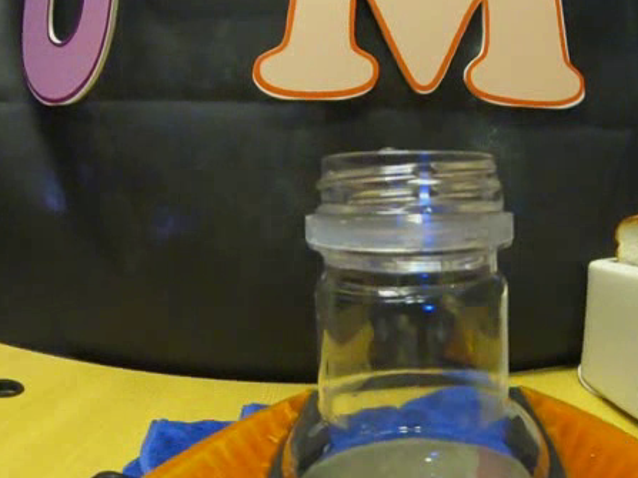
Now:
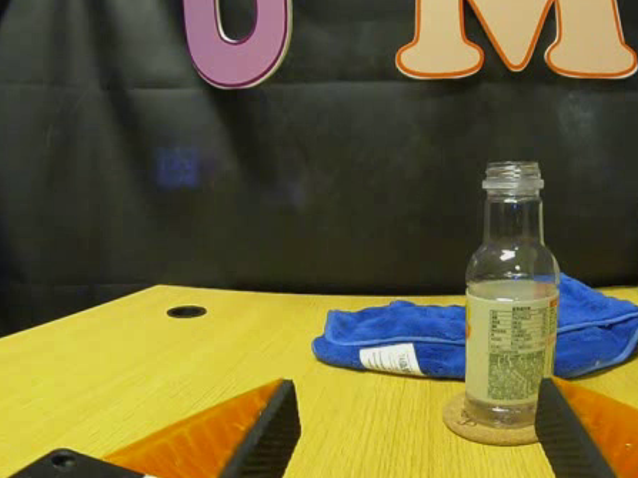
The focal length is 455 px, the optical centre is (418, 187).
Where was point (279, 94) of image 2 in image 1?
[106, 115]
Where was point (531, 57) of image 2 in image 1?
[445, 75]
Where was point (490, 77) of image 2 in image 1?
[387, 101]
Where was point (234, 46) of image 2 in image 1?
[59, 48]
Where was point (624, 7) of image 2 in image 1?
[571, 17]
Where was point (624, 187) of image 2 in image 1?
[558, 249]
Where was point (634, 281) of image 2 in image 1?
[570, 363]
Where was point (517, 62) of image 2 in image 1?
[425, 80]
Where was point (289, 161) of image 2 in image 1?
[110, 207]
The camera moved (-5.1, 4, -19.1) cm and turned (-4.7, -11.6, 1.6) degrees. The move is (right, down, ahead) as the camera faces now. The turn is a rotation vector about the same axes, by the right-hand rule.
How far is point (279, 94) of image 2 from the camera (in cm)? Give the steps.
Match in image 1: (106, 115)
Lens distortion: too large to triangulate
Estimated depth ≈ 67.0 cm
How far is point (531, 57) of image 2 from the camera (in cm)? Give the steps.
Match in image 1: (445, 75)
Lens distortion: too large to triangulate
Estimated depth ≈ 64.6 cm
